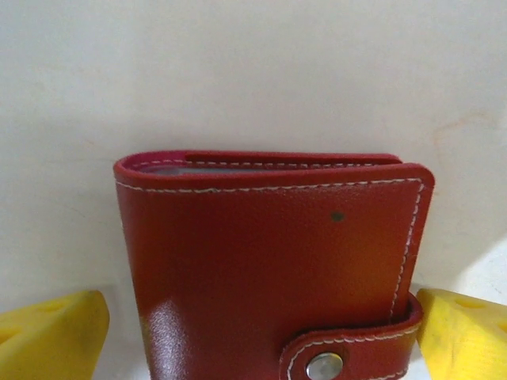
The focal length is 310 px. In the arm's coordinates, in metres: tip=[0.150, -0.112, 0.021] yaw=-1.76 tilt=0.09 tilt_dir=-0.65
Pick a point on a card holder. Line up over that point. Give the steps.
Card holder: pixel (269, 262)
Spot straight below the gripper: (259, 305)
Error right in the image: about 0.002 m
Error up in the image: about 0.025 m
Image right, in the arm's axes = (cos(yaw), sin(yaw)) = (cos(-1.76), sin(-1.76)) = (-0.188, -0.982)
Image up, in the arm's axes = (-sin(yaw), cos(yaw)) = (0.982, -0.188)
Move = error right * image right + error up * image up = 0.002 * (-0.188, -0.982) + 0.025 * (0.982, -0.188) = (0.024, -0.007) m
New position = tip + move = (0.150, -0.112) + (0.024, -0.007) = (0.174, -0.119) m
Distance to move = sqrt(0.024^2 + (-0.007)^2) = 0.025 m
Lined up already (within 0.02 m)? 0.025 >= 0.02, so no
